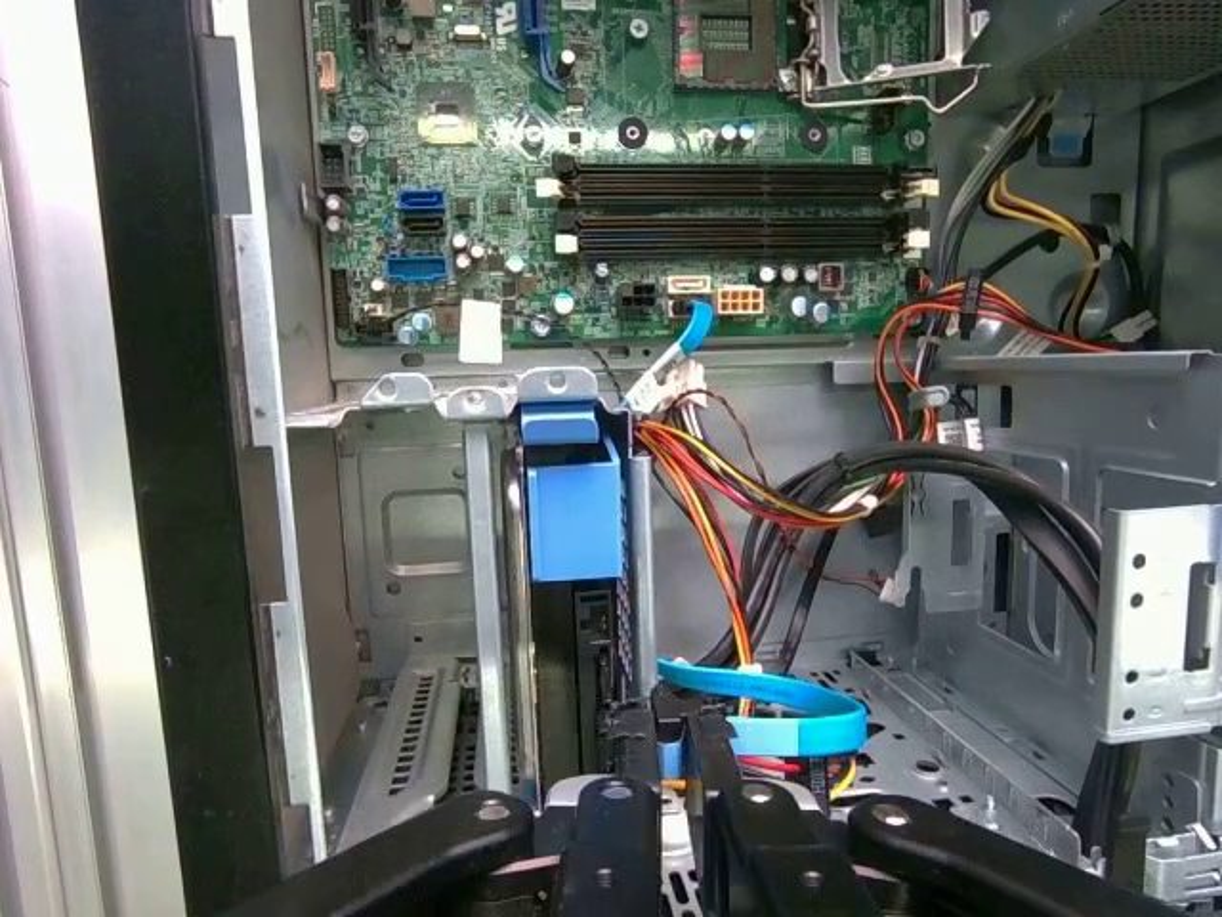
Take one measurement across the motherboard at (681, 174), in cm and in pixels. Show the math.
Physical size ~ 24.2 cm
Endpoints: (319, 174), (927, 174)
Size in the image = 927 - 319 = 608 px
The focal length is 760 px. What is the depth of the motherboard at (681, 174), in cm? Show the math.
Distance = focal length * physical size / size in the image = 760 * 24.2 / 608 = 30.2 cm
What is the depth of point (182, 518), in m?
0.145
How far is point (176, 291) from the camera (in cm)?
14.0
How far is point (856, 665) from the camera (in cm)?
35.0
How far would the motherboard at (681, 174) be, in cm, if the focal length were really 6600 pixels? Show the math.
Distance = focal length * physical size / size in the image = 6600 * 24.2 / 608 = 262.7 cm
